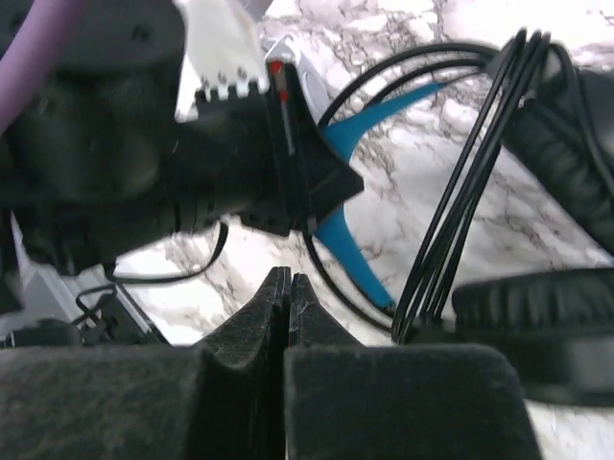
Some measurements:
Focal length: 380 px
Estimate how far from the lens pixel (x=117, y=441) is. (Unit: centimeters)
Looks like 2.9 cm.
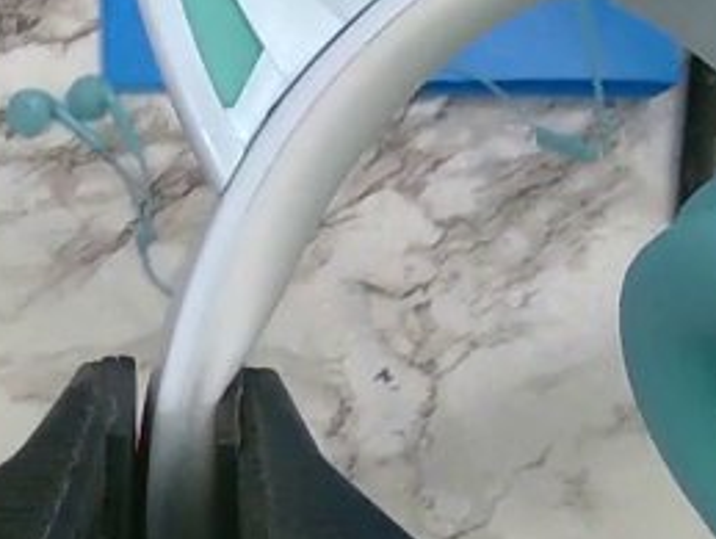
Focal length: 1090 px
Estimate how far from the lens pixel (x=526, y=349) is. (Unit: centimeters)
Looks like 42.5 cm.
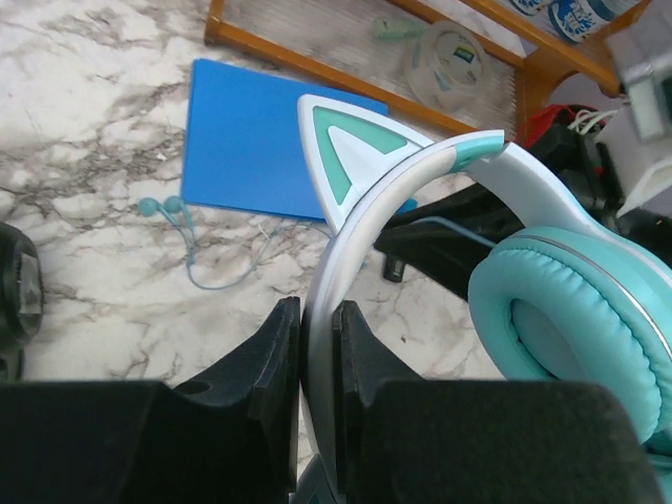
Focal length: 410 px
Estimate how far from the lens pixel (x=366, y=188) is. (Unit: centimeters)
Looks like 14.4 cm.
